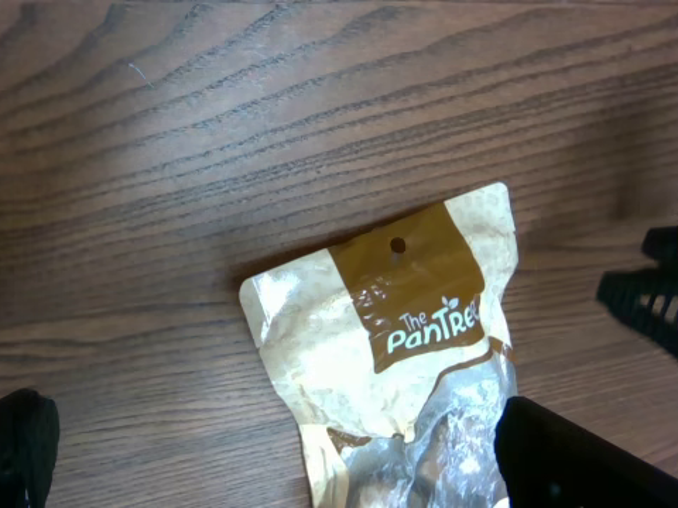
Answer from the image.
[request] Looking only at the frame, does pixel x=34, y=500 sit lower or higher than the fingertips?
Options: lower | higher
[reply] lower
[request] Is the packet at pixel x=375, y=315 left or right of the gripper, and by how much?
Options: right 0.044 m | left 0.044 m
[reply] right 0.044 m
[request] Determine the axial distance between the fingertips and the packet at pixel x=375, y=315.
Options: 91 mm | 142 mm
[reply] 91 mm
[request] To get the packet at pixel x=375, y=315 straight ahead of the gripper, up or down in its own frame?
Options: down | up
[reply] down
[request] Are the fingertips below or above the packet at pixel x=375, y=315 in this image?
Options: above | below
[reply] below
